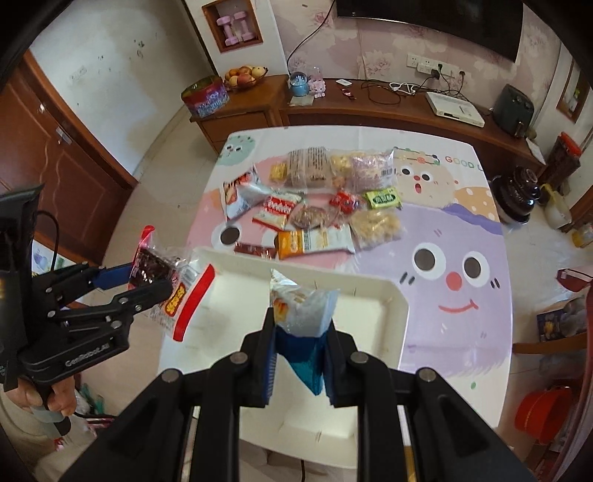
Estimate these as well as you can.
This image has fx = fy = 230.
Operator: Of the tin near (204, 96) and the point at (396, 187), which sits deeper in the scene?
Robot: the tin near (204, 96)
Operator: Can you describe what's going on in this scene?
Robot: Grippers are at work over a table with a colorful cartoon cover, where a group of packaged snacks sits behind a large, shallow white bin. One gripper on the left holds a red and clear packet, and another in front holds a blue and white one. Behind the table is a wooden cabinet with a fruit bowl and various household items on it.
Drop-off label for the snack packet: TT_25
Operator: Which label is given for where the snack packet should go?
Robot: TT_25
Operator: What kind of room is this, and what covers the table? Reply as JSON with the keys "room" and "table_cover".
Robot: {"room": "living area of a home", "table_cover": "colorful cover with cartoon faces"}
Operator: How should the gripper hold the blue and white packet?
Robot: Grip it gently but firmly so that the packaging doesn't burst or slip.
Operator: Tell me how far into the scene the wooden sideboard near (371, 108) sits, measured from the camera. Give it in metres.
Robot: approx. 0.947 m
